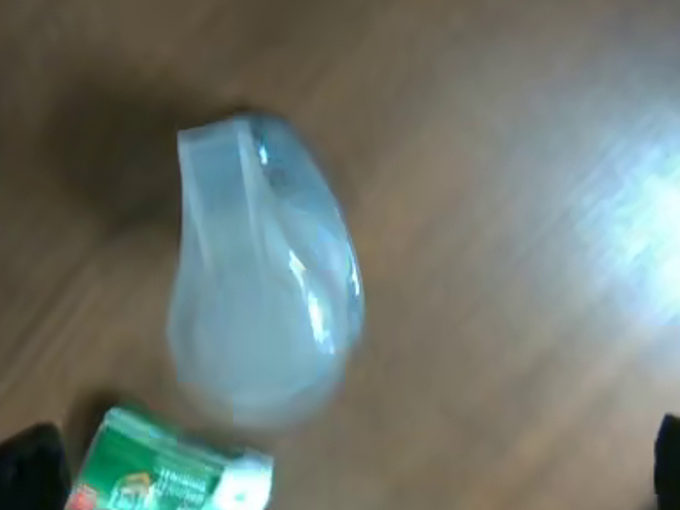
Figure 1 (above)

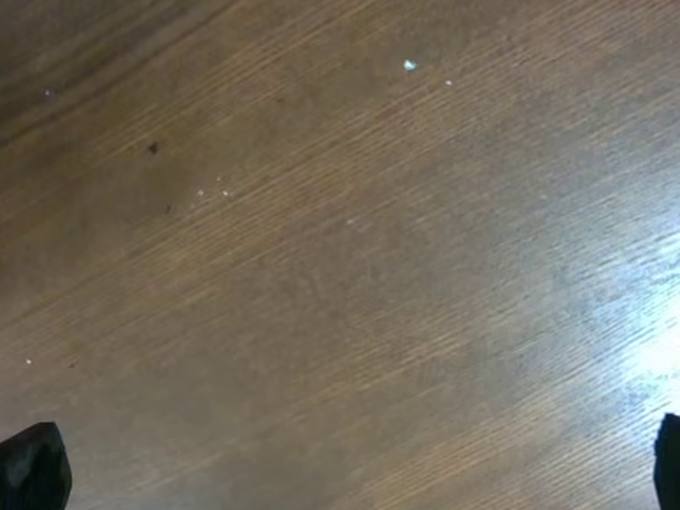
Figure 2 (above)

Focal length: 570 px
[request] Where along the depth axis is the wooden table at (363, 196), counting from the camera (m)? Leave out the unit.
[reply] 0.260
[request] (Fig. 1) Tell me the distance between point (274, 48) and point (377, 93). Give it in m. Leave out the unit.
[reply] 0.050
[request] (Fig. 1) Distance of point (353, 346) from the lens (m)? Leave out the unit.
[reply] 0.287
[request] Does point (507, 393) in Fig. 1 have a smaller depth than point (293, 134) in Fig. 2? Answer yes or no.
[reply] No
